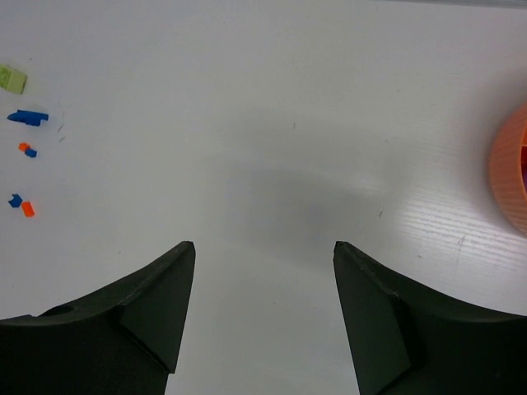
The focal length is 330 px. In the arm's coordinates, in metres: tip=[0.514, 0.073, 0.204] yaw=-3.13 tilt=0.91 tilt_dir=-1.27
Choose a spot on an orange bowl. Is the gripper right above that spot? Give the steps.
Orange bowl: at (507, 166)
Spot straight below the gripper: (333, 222)
Gap right in the picture ≈ 0.141 m
Gap up in the picture ≈ 0.047 m
Picture right, in the arm's axes = (cos(yaw), sin(yaw)) = (cos(-3.13), sin(-3.13)) = (-1.000, -0.012)
Picture up, in the arm's axes = (-sin(yaw), cos(yaw)) = (0.012, -1.000)
Move = gap right × picture right + gap up × picture up = 0.141 × (-1.000, -0.012) + 0.047 × (0.012, -1.000) = (-0.140, -0.049) m
Goal = tip + move = (0.514, 0.073) + (-0.140, -0.049) = (0.374, 0.024) m
Distance to move = √((-0.140)² + (-0.049)²) = 0.148 m
Lined up (within 0.02 m)? 0.148 ≥ 0.02, so no
